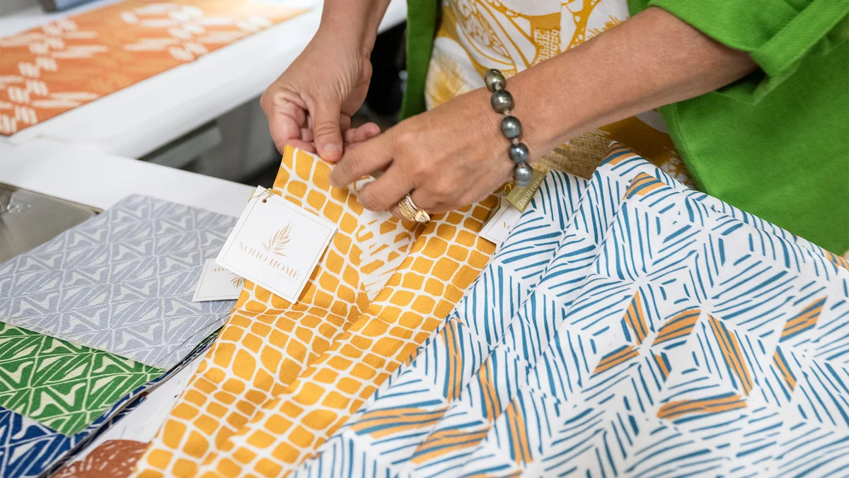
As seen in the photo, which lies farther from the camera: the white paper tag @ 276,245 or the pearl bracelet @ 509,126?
The white paper tag.
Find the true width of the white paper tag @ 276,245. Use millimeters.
65 mm.
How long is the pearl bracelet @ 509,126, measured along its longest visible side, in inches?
2.6 in.
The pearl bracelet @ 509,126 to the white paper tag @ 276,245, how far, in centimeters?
16.8 cm.
